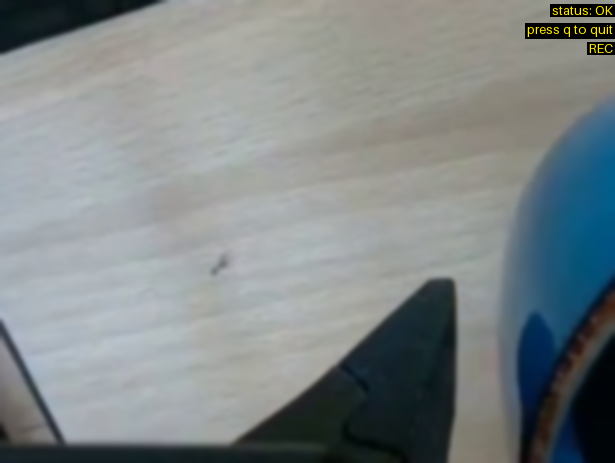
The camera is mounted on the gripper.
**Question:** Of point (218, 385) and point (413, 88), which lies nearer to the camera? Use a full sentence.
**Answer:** When point (218, 385) and point (413, 88) are compared by distance to the camera, the closer is point (413, 88).

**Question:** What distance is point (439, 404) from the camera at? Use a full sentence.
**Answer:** From where the picture was taken, point (439, 404) is about 7.5 centimeters away.

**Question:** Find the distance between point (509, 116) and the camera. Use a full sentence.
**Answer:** Point (509, 116) appears at a camera distance of 15.8 centimeters.

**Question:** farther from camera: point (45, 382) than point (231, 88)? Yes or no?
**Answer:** yes

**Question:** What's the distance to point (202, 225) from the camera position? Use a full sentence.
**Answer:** The estimated depth of point (202, 225) from the camera is 18.3 centimeters.

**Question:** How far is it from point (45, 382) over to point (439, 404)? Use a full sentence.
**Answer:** A string stretched from point (45, 382) to point (439, 404) would measure 15.9 centimeters.

